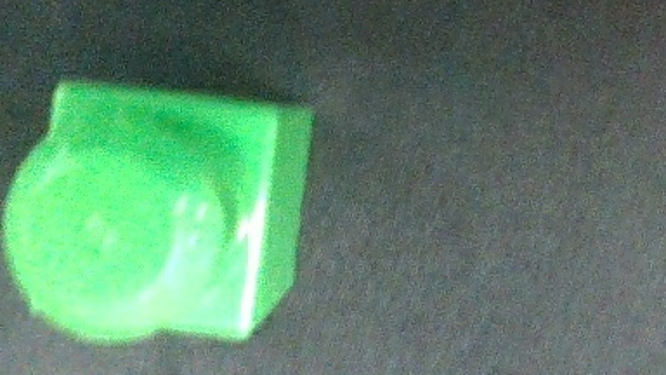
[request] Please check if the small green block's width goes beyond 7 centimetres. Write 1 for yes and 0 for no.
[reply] 0
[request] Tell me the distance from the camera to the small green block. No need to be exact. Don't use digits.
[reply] Thirteen centimetres
